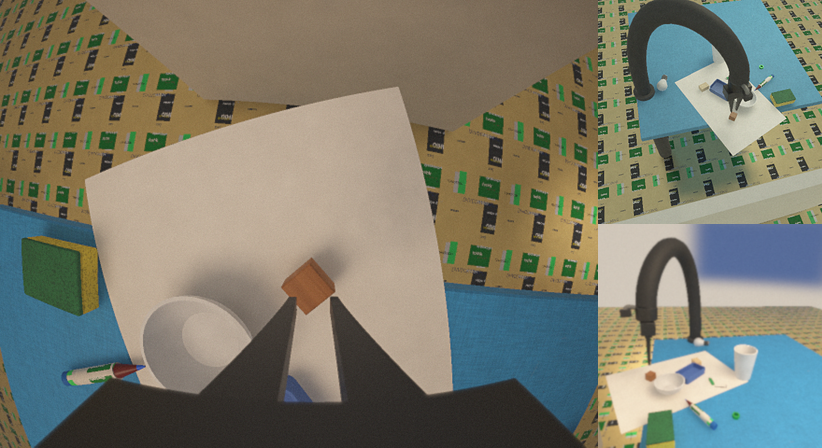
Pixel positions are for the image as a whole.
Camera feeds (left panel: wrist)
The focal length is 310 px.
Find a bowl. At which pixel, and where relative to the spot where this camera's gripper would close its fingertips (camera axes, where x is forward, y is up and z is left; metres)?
(191,341), offset (0.069, -0.056, 0.100)

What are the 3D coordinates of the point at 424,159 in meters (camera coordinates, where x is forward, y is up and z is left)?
(0.903, 0.202, -0.397)

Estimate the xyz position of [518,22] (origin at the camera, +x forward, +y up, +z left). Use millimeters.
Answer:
(293, 289, -313)

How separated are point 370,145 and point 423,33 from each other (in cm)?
34.8

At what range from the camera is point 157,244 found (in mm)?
241

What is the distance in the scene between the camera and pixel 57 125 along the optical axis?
1009 millimetres

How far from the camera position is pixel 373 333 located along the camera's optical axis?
0.754ft

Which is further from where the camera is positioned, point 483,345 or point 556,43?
point 556,43

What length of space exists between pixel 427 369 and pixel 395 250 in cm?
11.0

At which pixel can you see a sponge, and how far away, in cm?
(60, 273), 21.9 cm

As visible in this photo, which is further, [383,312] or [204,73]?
[204,73]

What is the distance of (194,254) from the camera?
9.37 inches

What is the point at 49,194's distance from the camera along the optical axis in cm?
102.7

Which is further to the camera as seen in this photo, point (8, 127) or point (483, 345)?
point (8, 127)

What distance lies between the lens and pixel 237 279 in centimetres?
23.6

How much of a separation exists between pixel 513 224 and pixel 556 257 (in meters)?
0.268

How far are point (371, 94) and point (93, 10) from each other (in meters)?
1.554

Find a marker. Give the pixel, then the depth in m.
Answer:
(98, 373), 0.237 m

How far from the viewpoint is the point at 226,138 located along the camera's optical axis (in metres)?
0.231

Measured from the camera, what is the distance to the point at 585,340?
0.697ft

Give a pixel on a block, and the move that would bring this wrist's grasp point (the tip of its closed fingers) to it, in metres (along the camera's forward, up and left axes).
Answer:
(308, 286), offset (0.035, 0.003, 0.002)
